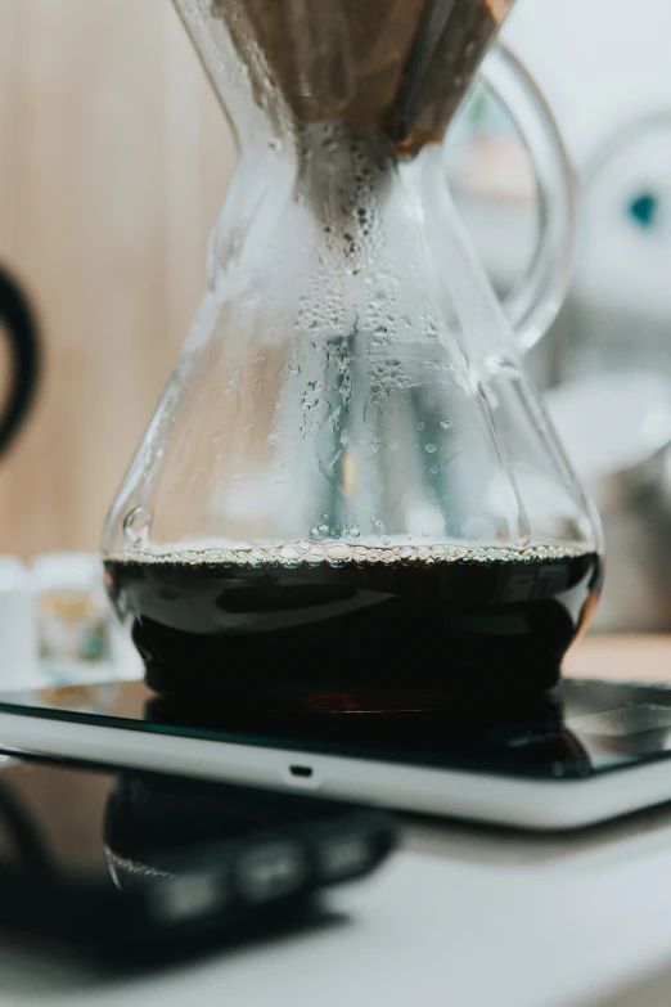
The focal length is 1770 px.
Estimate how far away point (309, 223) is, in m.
0.49
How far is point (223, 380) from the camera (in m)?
0.50
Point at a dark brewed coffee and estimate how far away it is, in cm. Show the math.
Location: (356, 624)
Edges: (133, 628), (588, 612)
Span in the image = sqrt((588 - 133)^2 + (628 - 612)^2) = 455 px
Physical span ≈ 11.7 cm
Depth = focal length * physical span / span in the image = 1770 * 11.7 / 455 = 45.5 cm
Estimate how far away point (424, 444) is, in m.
0.47
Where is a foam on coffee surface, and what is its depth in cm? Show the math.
Location: (348, 553)
Edges: (106, 557), (591, 549)
Span in the image = sqrt((591 - 106)^2 + (557 - 549)^2) = 485 px
Physical span ≈ 12.6 cm
Depth = focal length * physical span / span in the image = 1770 * 12.6 / 485 = 46.0 cm
